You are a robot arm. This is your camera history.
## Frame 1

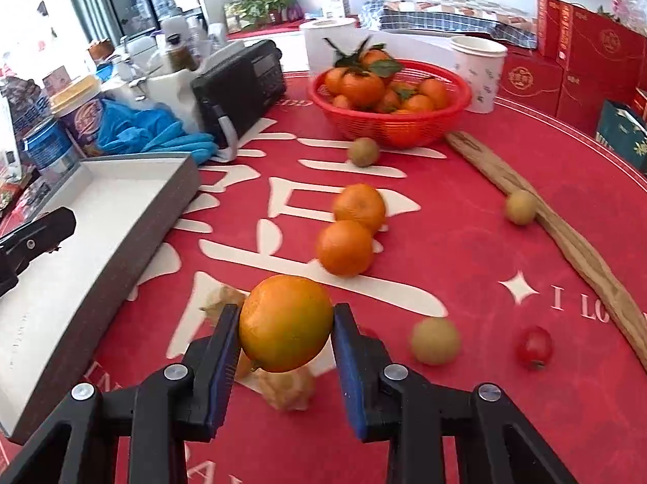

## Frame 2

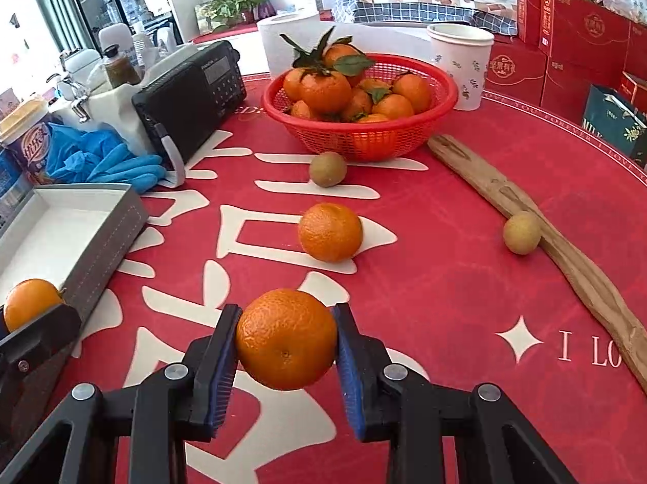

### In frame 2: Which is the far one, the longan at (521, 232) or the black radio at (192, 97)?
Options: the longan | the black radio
the black radio

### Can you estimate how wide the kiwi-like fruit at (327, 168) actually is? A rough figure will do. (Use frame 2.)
3 centimeters

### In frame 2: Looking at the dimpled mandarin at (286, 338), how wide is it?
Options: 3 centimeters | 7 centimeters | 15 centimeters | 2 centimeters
3 centimeters

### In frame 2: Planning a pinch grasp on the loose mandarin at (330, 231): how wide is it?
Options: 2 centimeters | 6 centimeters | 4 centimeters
4 centimeters

